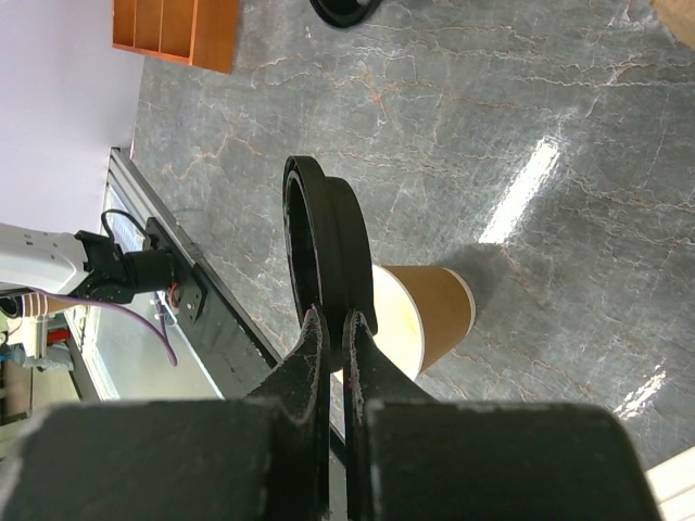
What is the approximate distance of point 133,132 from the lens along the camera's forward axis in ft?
2.412

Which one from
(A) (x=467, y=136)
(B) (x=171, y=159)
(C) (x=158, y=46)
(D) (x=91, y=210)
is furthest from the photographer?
(D) (x=91, y=210)

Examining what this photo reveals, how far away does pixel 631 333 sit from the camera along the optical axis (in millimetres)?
247

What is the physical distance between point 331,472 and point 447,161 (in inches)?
11.20

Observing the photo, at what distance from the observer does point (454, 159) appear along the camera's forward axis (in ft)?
1.029

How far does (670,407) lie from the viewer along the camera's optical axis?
0.778ft

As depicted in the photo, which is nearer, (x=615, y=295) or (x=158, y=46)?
(x=615, y=295)

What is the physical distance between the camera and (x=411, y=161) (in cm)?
34.0

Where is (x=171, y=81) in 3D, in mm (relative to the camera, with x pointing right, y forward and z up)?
(-252, 609, 260)

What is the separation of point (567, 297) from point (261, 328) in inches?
13.61

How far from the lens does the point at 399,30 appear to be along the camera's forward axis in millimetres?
335

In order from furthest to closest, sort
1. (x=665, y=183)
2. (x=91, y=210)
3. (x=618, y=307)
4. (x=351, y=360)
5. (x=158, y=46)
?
1. (x=91, y=210)
2. (x=158, y=46)
3. (x=618, y=307)
4. (x=665, y=183)
5. (x=351, y=360)

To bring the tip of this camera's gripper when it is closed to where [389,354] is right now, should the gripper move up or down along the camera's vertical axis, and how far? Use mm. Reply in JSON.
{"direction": "down", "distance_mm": 35}

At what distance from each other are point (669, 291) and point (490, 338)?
11.3cm

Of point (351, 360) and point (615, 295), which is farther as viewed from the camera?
point (615, 295)

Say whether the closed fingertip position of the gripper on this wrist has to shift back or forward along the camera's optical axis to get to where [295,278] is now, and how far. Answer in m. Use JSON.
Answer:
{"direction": "forward", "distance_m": 0.059}

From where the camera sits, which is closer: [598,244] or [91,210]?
[598,244]

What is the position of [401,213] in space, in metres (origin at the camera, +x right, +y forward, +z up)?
(0.046, 0.351, 0.040)

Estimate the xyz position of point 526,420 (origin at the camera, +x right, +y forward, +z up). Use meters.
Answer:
(0.014, 0.033, -0.013)

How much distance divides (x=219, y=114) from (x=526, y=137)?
386 mm

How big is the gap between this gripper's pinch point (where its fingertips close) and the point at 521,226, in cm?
18.7

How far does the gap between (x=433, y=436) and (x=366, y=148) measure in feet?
1.169

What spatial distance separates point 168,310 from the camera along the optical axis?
0.684 m

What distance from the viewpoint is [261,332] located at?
523 mm

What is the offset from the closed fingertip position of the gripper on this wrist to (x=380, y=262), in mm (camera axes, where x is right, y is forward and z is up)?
(32, 224, 20)

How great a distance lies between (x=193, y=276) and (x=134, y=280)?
8.1 cm

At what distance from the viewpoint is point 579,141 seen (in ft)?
0.839
